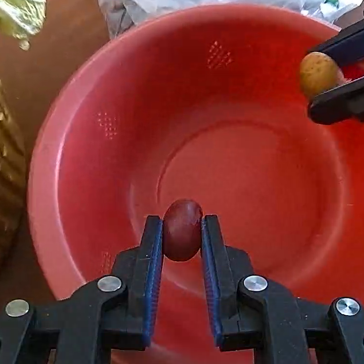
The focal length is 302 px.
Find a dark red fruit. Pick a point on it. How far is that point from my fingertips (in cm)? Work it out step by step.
Where the fingertips would meet: pixel (180, 228), depth ≈ 13.1 cm
Dark red fruit: pixel (184, 237), depth ≈ 11.4 cm
Forward = object depth − fingertip depth = 11.4 − 13.1 = -1.7 cm
Right of the fingertips ≈ 0.2 cm
Down from the fingertips ≈ -0.1 cm
Straight-line distance = √(forward² + right² + down²) = √((-1.7)² + 0.2² + (-0.1)²) = 1.7 cm
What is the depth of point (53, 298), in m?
0.148
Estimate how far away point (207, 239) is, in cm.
10.4
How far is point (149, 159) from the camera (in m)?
0.179
